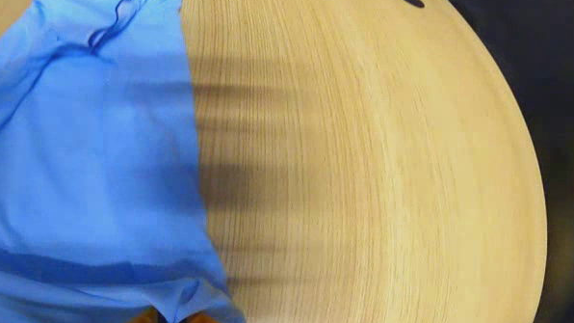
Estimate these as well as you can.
Order pixel 277,242 and pixel 390,89 by distance to the camera: which is closest?
pixel 277,242
Relative to the camera, is pixel 87,184 farther off than pixel 430,157? True or false?
false
Does pixel 78,255 lie beyond 10 centimeters of the camera? True or false?
true
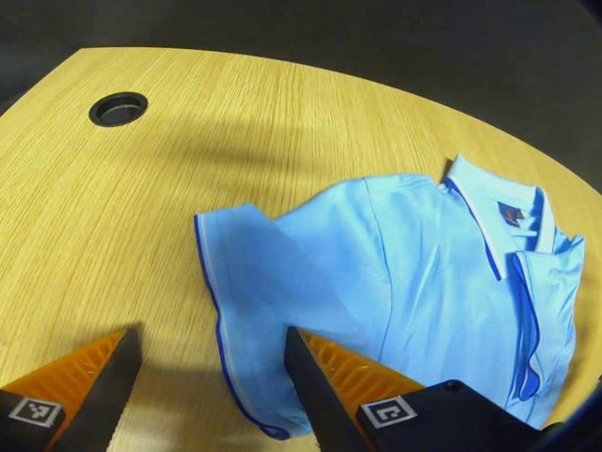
Order pixel 102,371 and pixel 394,164 by distance to the camera: which is closest?
pixel 102,371
Relative to the camera, is pixel 419,146 farther off than pixel 233,128? True or false?
true
Does pixel 36,279 lie beyond 6.7 centimeters of the camera? True or false?
true
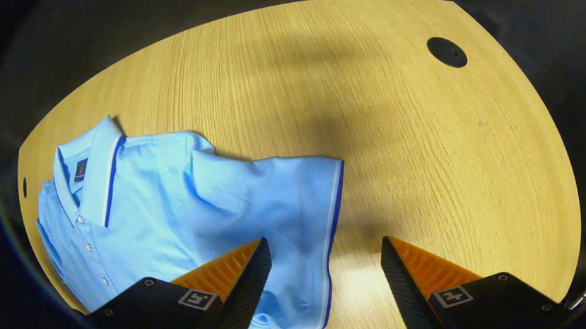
Order pixel 469,281 and pixel 349,54 by distance to the camera: which is closest?
pixel 469,281
Relative to the camera, is pixel 162,100 farther off than pixel 252,301? True or false?
true
Does pixel 404,282 lie beyond 19 centimeters of the camera? True or false?
false
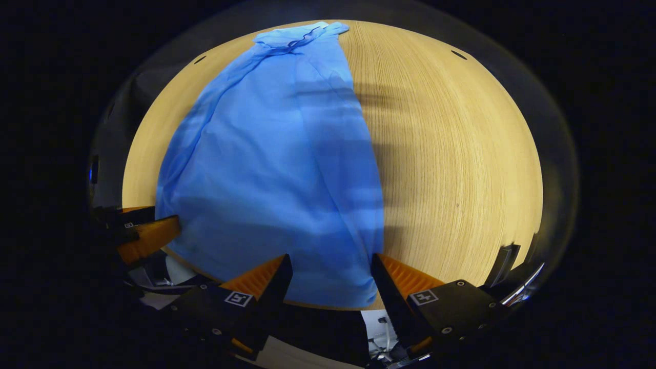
Order pixel 382,267 and pixel 311,147 by distance to the camera: which is closest?
pixel 382,267
Does pixel 345,261 lie beyond 10 centimeters of the camera? True or false?
true
